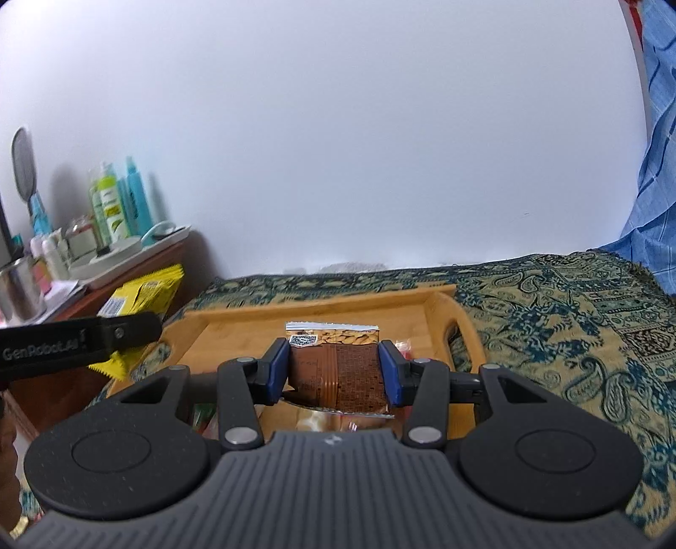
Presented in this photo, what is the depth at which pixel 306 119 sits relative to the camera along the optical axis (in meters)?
0.529

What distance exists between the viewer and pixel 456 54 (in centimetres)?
42.2

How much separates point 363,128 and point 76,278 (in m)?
0.574

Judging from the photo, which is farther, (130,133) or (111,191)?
(130,133)

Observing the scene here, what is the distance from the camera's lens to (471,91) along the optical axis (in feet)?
1.460

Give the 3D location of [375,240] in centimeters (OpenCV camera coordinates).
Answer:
(7.6, -5.7, 59.2)

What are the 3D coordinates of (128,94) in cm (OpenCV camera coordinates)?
(-51.8, -44.0, 56.9)

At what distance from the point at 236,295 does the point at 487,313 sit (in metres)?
0.409

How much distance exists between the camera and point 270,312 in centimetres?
40.8

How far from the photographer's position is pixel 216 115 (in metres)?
0.557

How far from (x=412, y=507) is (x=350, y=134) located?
56.1cm

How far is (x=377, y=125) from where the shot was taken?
1.669ft

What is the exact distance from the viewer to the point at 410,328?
33.4 cm

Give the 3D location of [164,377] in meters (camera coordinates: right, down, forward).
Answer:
(-0.049, 0.031, 0.078)

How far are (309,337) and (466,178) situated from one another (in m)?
0.481

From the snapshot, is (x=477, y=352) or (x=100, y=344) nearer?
(x=100, y=344)

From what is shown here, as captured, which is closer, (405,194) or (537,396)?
(537,396)

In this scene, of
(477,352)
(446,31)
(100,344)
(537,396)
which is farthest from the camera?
(446,31)

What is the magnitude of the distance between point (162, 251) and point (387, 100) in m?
0.511

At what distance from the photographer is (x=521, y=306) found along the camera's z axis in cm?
33.8

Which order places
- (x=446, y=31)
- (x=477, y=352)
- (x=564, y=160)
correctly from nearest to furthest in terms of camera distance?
(x=477, y=352) < (x=446, y=31) < (x=564, y=160)

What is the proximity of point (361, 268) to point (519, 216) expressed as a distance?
12.65 inches

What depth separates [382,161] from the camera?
0.532m
